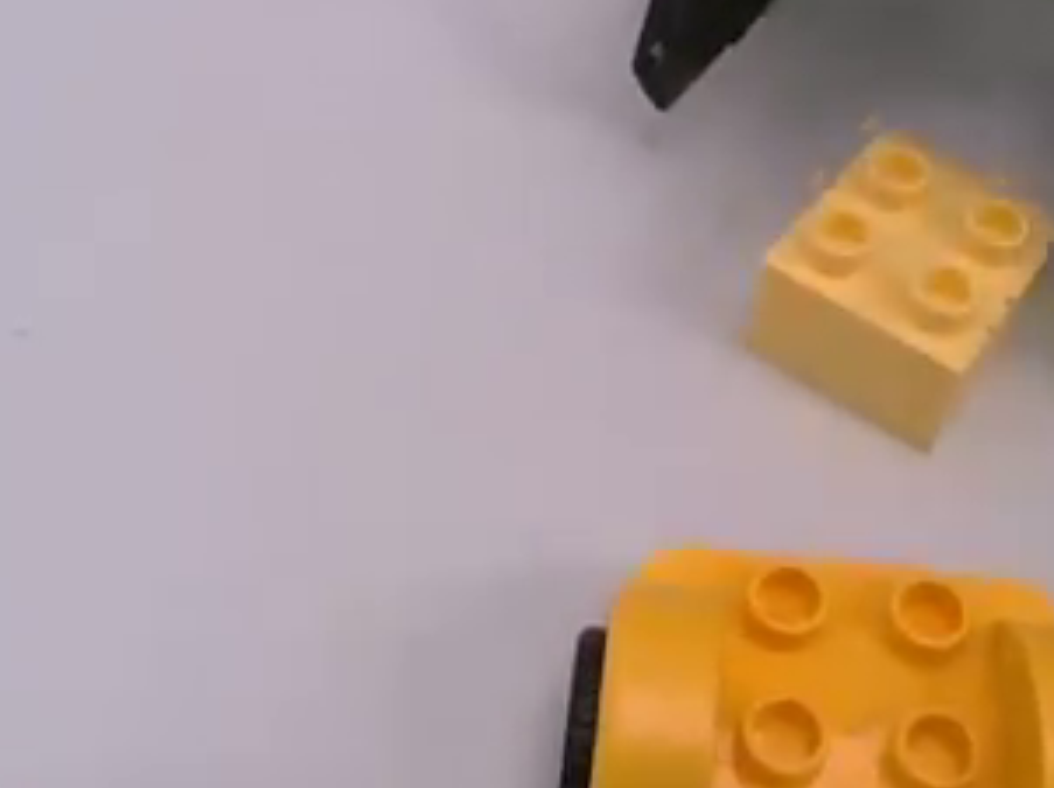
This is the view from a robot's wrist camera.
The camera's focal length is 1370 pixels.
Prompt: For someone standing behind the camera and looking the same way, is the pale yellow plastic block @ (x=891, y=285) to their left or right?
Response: right

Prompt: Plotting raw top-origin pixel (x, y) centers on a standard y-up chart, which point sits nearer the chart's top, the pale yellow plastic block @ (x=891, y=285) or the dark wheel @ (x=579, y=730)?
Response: the dark wheel

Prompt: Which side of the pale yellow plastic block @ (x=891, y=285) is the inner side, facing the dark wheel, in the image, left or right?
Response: left

